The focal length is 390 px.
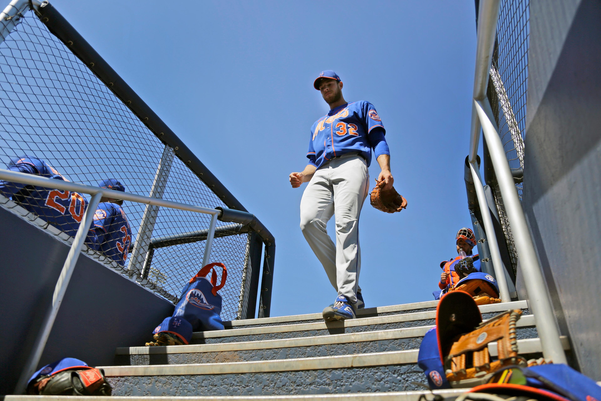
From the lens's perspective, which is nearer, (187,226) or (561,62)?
(561,62)

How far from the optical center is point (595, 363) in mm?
1015

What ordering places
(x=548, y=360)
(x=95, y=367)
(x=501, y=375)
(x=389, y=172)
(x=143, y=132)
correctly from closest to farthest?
(x=501, y=375)
(x=548, y=360)
(x=95, y=367)
(x=389, y=172)
(x=143, y=132)

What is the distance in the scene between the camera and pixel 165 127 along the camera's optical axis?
3.39 metres

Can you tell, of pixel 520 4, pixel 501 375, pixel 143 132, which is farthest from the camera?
pixel 143 132

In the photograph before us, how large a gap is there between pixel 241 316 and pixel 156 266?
1026 mm

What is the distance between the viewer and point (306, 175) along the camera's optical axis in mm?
3098

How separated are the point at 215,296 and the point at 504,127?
2.16 m

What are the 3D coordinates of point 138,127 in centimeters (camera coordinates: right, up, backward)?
(-130, 58, -317)

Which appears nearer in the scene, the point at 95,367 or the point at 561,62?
the point at 561,62

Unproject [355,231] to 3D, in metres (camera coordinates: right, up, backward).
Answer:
(0.34, -0.19, -2.46)

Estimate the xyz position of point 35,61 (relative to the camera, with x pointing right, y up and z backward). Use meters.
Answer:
(-1.54, 0.81, -2.30)

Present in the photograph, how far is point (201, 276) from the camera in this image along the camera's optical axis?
121 inches

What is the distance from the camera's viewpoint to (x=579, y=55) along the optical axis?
0.98 metres

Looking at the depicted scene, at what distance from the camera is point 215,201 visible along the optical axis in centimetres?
399

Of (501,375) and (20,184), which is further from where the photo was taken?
(20,184)

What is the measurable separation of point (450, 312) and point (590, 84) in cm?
68

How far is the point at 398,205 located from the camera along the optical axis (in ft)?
8.36

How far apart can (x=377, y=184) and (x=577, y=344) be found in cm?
149

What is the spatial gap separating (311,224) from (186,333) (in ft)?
3.41

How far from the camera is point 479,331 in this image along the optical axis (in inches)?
40.7

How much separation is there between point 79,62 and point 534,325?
3.07m

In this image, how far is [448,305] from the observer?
44.6 inches
